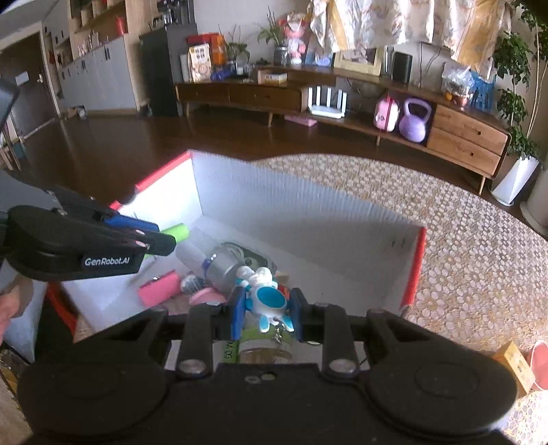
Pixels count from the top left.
- camera depth of the spot at (455,372) (m): 0.044
- lens-to-spot at (393,96) distance (m): 1.304
- the box seen at (308,212) observed depth (m): 0.262
- excess range of the woven cover seen at (479,257) relative to the silver-capped bottle seen at (220,263) (m): 0.054
- larger camera distance the spot at (481,210) or the spot at (228,278): spot at (481,210)
- the spot at (239,41) distance from viewpoint (m): 1.684
